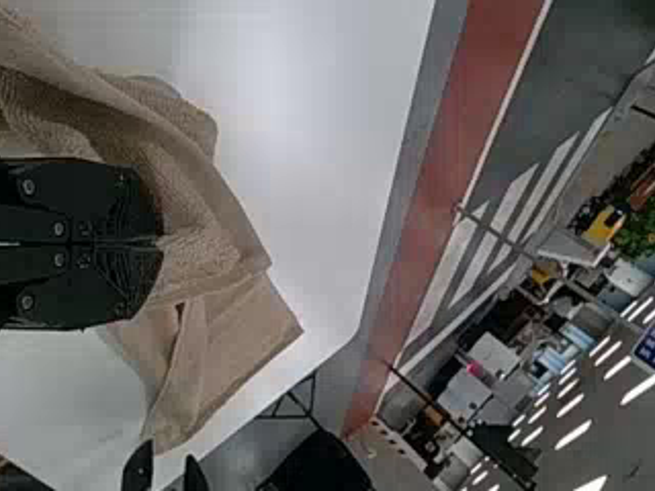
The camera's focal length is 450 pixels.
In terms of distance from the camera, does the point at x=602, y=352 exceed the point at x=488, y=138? Yes.
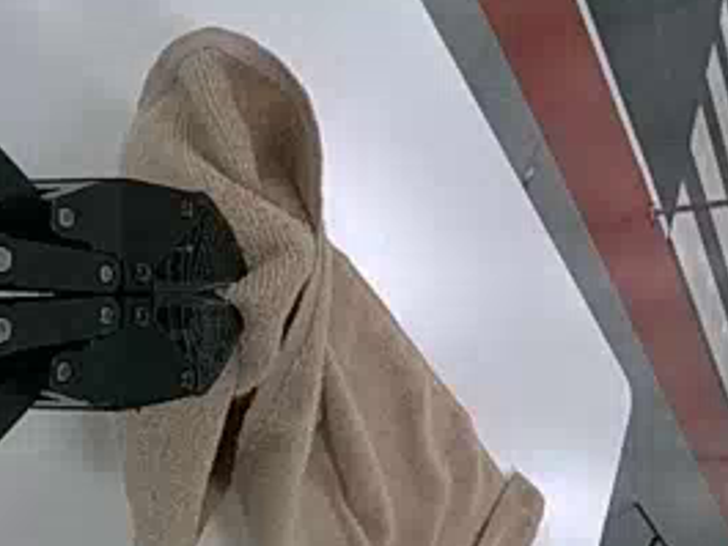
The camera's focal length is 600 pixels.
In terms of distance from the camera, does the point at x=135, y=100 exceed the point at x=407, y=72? No.
